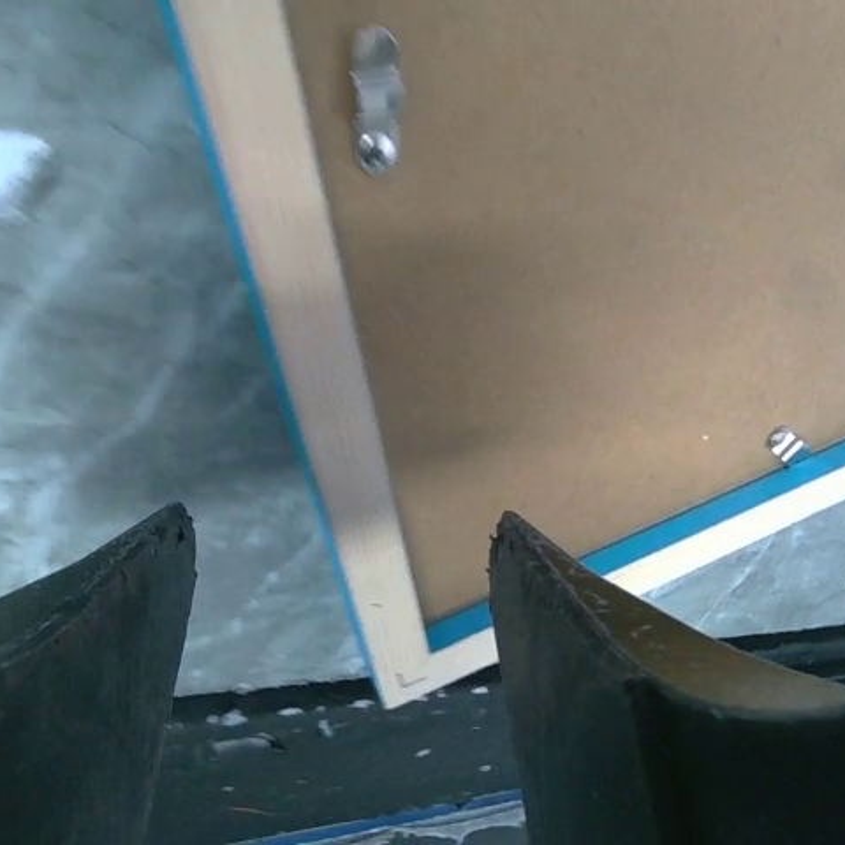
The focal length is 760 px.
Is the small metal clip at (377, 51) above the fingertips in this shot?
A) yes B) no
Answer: A
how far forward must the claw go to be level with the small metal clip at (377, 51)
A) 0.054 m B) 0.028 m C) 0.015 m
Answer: A
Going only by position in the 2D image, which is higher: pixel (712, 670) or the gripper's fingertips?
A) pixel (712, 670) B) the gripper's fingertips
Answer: B
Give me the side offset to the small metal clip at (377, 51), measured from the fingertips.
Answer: 0.006 m to the right
